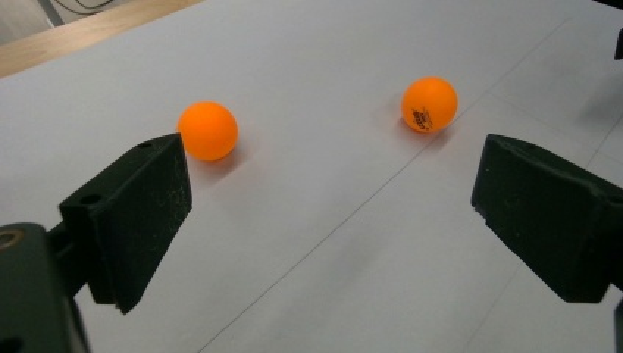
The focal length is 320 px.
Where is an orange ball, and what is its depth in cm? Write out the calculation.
Position in the image: (429, 99)
Endpoints: (401, 104), (457, 104)
Size in pixels = 457 - 401 = 56 px
True size ≈ 3.8 cm
Distance = focal length * true size / size in pixels = 320 * 3.8 / 56 = 21.7 cm
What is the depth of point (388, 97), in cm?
27.3
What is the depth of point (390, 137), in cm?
24.6
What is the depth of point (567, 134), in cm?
25.4
